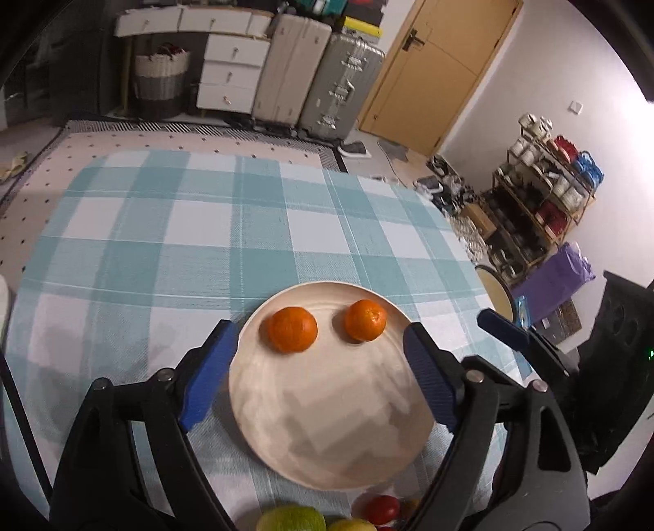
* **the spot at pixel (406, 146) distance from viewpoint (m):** 2.357
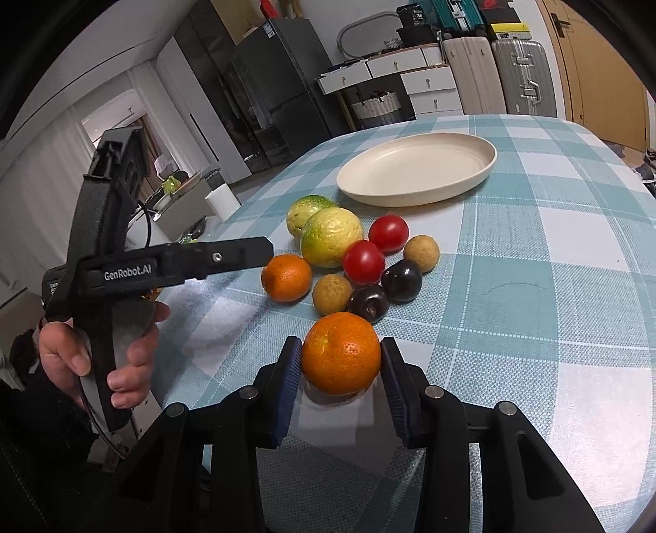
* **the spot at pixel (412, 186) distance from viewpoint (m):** 0.238
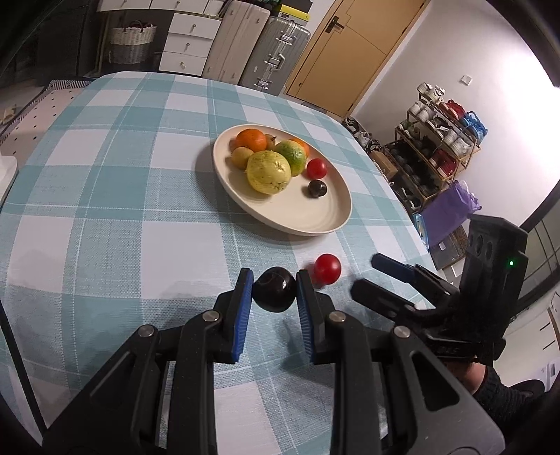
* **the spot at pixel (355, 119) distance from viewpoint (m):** 2.489
